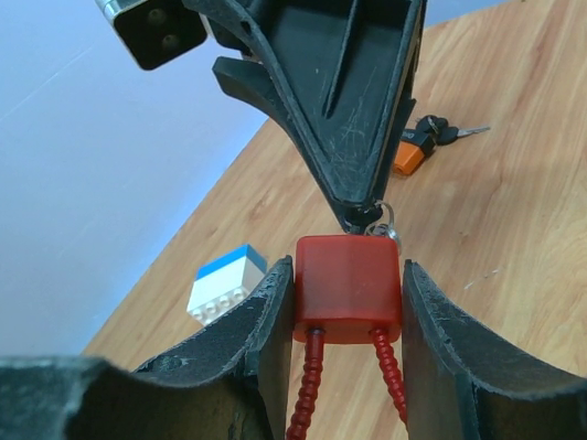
The distance between the camera and the surface at 54,347 comes out to 0.60 m.
The distance from the camera to the surface at 536,151 is 0.37 m.
In terms of distance to the camera, between the surface at 544,129 and the surface at 63,416 the larger belongs to the surface at 544,129.
